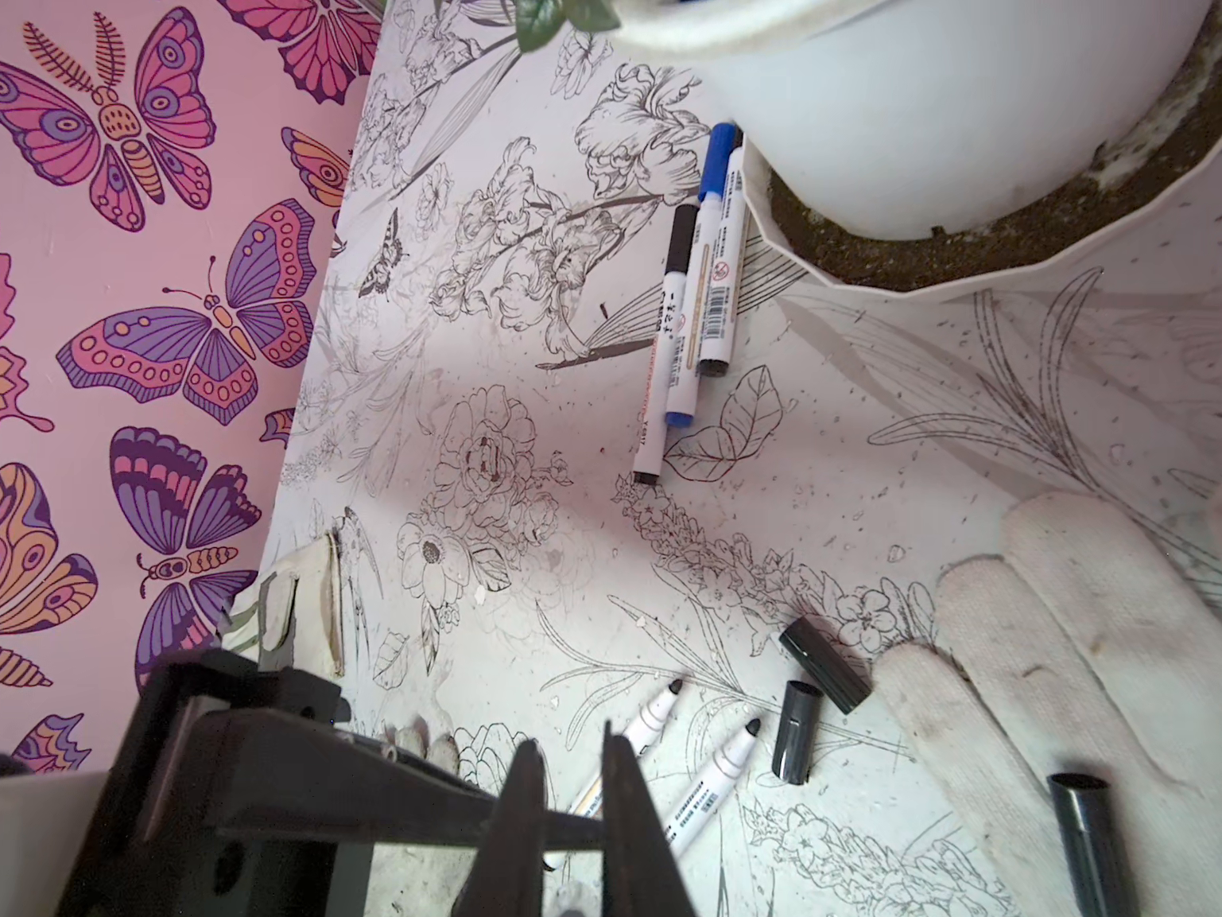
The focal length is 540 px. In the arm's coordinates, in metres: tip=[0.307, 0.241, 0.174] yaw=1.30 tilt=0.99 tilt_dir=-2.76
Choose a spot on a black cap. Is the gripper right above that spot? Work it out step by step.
Black cap: pixel (845, 687)
Spot straight below the gripper: (831, 686)
Error right in the image ≈ 0.005 m
Error up in the image ≈ 0.000 m
Image right, in the arm's axes = (cos(yaw), sin(yaw)) = (cos(1.30), sin(1.30)) = (0.267, 0.964)
Image up, in the arm's axes = (-sin(yaw), cos(yaw)) = (-0.964, 0.267)
Move = error right * image right + error up * image up = 0.005 * (0.267, 0.964) + 0.000 * (-0.964, 0.267) = (0.001, 0.005) m
Goal = tip + move = (0.307, 0.241) + (0.001, 0.005) = (0.308, 0.246) m
Length of the move = sqrt(0.001^2 + 0.005^2) = 0.005 m
Lined up (within 0.02 m)? 0.005 < 0.02, so yes
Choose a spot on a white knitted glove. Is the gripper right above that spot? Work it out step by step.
White knitted glove: pixel (1115, 684)
Spot straight below the gripper: (831, 686)
Error right in the image ≈ 0.078 m
Error up in the image ≈ 0.005 m
Image right, in the arm's axes = (cos(yaw), sin(yaw)) = (cos(1.30), sin(1.30)) = (0.267, 0.964)
Image up, in the arm's axes = (-sin(yaw), cos(yaw)) = (-0.964, 0.267)
Move = error right * image right + error up * image up = 0.078 * (0.267, 0.964) + 0.005 * (-0.964, 0.267) = (0.016, 0.077) m
Goal = tip + move = (0.307, 0.241) + (0.016, 0.077) = (0.323, 0.318) m
Length of the move = sqrt(0.016^2 + 0.077^2) = 0.079 m
Lined up (within 0.02 m)? 0.079 >= 0.02, so no
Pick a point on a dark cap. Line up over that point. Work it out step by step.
Dark cap: pixel (1078, 793)
Spot straight below the gripper: (831, 686)
Error right in the image ≈ 0.065 m
Error up in the image ≈ -0.021 m
Image right, in the arm's axes = (cos(yaw), sin(yaw)) = (cos(1.30), sin(1.30)) = (0.267, 0.964)
Image up, in the arm's axes = (-sin(yaw), cos(yaw)) = (-0.964, 0.267)
Move = error right * image right + error up * image up = 0.065 * (0.267, 0.964) + (-0.021) * (-0.964, 0.267) = (0.038, 0.057) m
Goal = tip + move = (0.307, 0.241) + (0.038, 0.057) = (0.345, 0.298) m
Length of the move = sqrt(0.038^2 + 0.057^2) = 0.069 m
Lined up before moving (within 0.02 m)? 0.069 >= 0.02, so no
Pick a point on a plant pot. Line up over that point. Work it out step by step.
Plant pot: pixel (961, 286)
Spot straight below the gripper: (831, 686)
Error right in the image ≈ 0.062 m
Error up in the image ≈ 0.130 m
Image right, in the arm's axes = (cos(yaw), sin(yaw)) = (cos(1.30), sin(1.30)) = (0.267, 0.964)
Image up, in the arm's axes = (-sin(yaw), cos(yaw)) = (-0.964, 0.267)
Move = error right * image right + error up * image up = 0.062 * (0.267, 0.964) + 0.130 * (-0.964, 0.267) = (-0.109, 0.094) m
Goal = tip + move = (0.307, 0.241) + (-0.109, 0.094) = (0.198, 0.335) m
Length of the move = sqrt((-0.109)^2 + 0.094^2) = 0.144 m
Lined up before moving (within 0.02 m)? 0.144 >= 0.02, so no
